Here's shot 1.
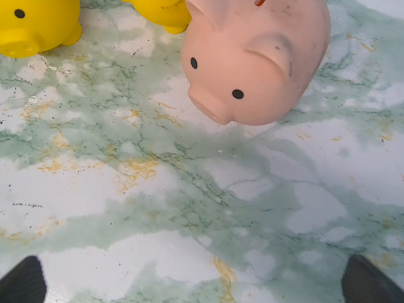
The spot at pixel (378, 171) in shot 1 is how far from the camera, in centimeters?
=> Approx. 25.8 cm.
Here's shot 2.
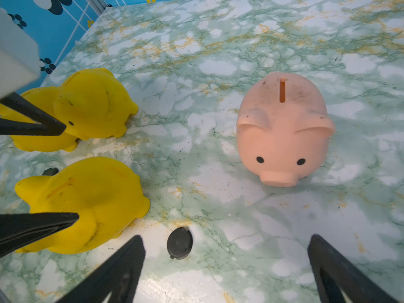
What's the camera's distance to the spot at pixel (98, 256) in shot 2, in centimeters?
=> Approx. 26.5 cm.
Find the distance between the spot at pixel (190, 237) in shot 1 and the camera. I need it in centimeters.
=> Approx. 25.4 cm.
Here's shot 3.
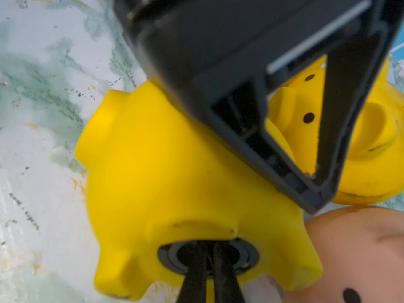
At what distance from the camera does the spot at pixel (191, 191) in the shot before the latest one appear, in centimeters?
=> Approx. 25.4 cm.
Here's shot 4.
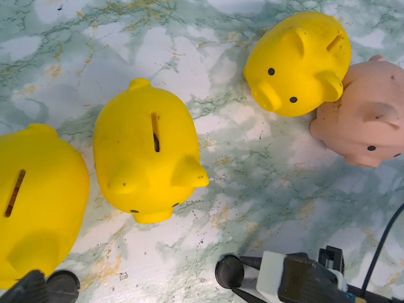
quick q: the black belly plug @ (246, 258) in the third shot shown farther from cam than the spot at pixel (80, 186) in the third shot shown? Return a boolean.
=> False
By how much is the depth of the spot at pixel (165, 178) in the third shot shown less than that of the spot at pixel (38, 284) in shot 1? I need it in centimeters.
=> 3.6 cm.
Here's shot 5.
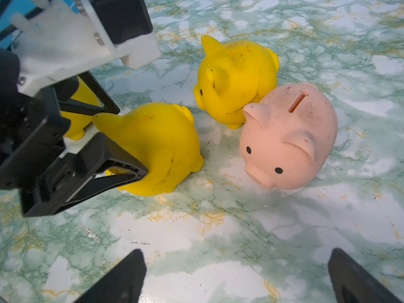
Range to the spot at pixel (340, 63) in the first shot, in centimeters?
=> Approx. 28.1 cm.
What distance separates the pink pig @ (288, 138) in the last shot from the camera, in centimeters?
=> Approx. 16.1 cm.
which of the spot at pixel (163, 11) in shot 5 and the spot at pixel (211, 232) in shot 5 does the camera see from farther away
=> The spot at pixel (163, 11) in shot 5.
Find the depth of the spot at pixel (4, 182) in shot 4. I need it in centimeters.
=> Approx. 17.0 cm.
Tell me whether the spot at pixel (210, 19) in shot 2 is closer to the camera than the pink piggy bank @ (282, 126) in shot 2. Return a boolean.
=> False
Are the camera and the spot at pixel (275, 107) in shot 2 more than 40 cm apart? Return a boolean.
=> False
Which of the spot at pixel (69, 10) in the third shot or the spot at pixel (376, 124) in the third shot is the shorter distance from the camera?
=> The spot at pixel (376, 124) in the third shot.
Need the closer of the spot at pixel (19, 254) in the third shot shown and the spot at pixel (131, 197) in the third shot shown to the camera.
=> The spot at pixel (131, 197) in the third shot shown.
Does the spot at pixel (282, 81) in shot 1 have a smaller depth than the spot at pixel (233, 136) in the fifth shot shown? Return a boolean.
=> True
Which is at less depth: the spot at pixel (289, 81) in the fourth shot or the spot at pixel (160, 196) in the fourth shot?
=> The spot at pixel (160, 196) in the fourth shot.
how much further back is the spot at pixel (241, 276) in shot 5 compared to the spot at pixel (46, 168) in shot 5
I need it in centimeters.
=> Approx. 5.7 cm.
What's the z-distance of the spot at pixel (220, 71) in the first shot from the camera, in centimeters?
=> Approx. 19.3 cm.
